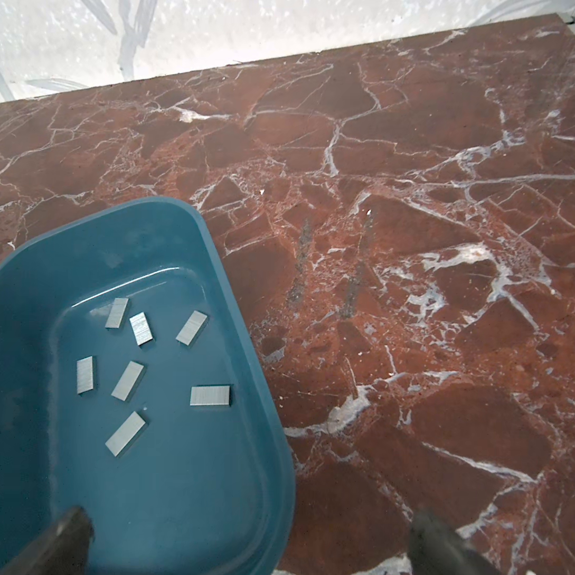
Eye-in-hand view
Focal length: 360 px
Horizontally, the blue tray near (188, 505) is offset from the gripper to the left.
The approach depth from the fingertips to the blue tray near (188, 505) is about 8.4 cm.
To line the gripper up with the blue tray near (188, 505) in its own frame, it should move 3.1 cm left and 10.3 cm down.
